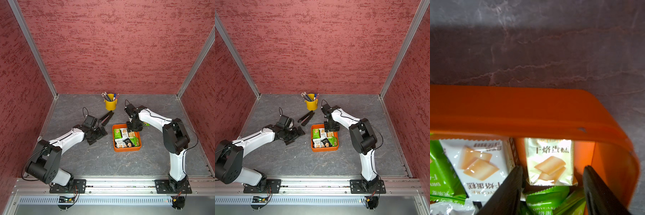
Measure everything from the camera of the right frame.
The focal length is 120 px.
[request] Along the line the hand is pointing, how far ahead of the fingertips does the cream packet @ (550, 161) lie? Tell me briefly.
[reply] 1.4 centimeters.
